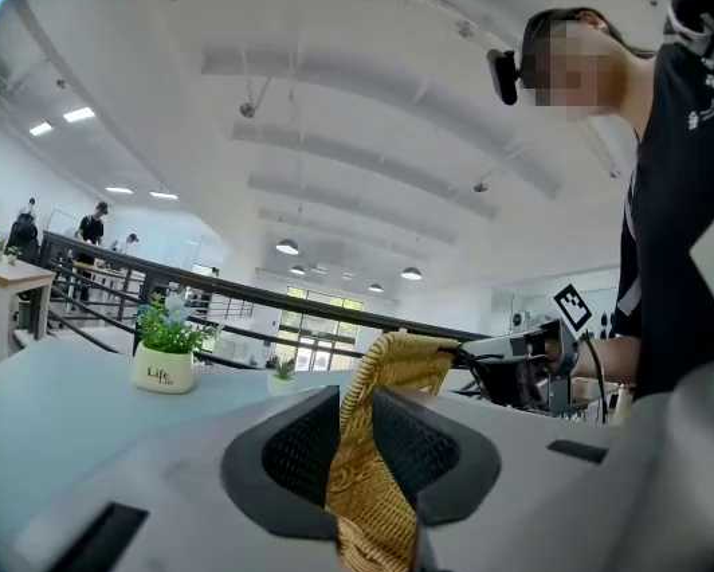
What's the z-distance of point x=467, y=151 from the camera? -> 2.59 m
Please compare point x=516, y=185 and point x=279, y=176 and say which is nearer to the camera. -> point x=516, y=185
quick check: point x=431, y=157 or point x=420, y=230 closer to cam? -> point x=431, y=157
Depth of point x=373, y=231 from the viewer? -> 5.36 m
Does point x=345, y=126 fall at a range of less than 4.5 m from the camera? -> yes
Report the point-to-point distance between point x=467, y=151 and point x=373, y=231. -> 3.10 m
